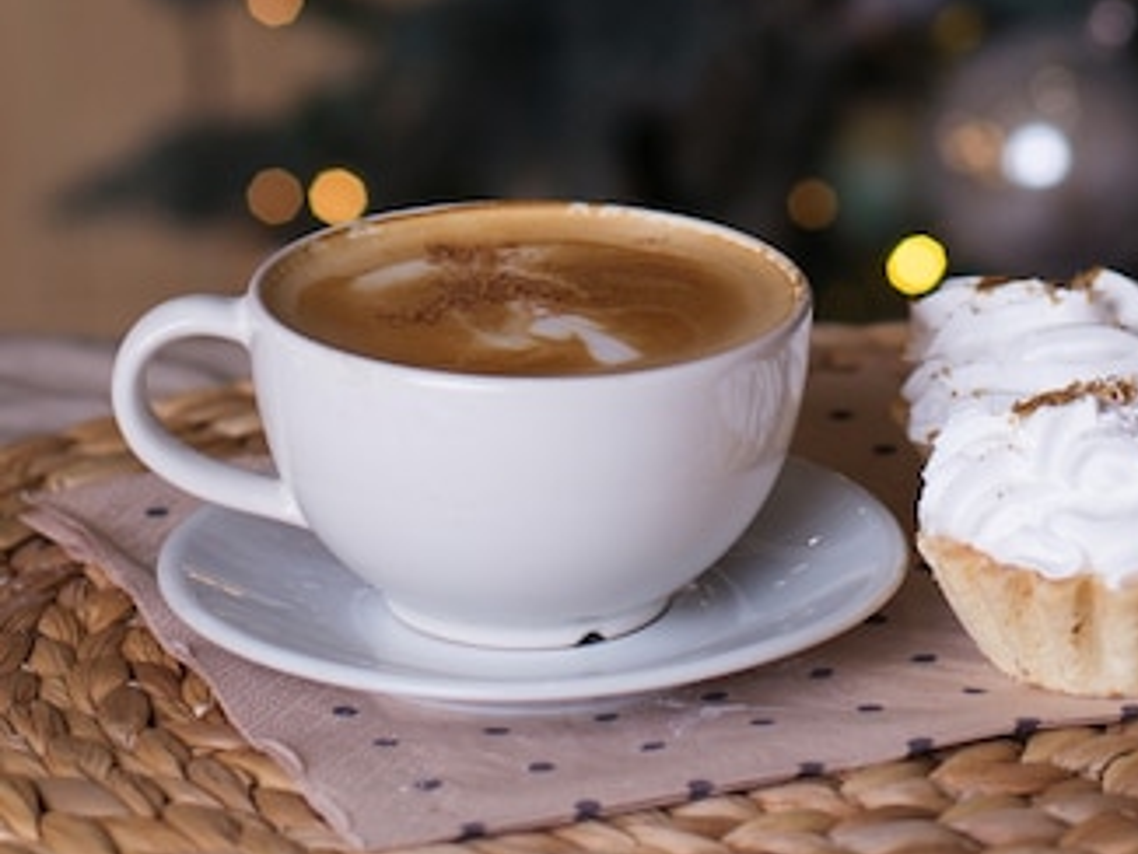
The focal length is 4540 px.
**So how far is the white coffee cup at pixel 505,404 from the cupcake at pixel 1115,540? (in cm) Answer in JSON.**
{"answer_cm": 12.0}

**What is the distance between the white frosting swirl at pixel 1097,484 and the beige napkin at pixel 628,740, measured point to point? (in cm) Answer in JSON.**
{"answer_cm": 10.2}

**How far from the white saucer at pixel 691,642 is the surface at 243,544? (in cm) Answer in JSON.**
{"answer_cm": 10.1}

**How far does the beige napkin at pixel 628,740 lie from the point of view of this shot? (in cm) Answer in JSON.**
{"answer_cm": 86.7}

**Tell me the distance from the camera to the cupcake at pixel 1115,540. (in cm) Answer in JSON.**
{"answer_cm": 86.9}

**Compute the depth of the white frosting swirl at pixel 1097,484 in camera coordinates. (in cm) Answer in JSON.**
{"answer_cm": 87.2}

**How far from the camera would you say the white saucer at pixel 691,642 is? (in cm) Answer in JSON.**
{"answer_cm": 89.6}

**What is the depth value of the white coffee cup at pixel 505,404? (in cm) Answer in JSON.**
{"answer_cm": 85.7}

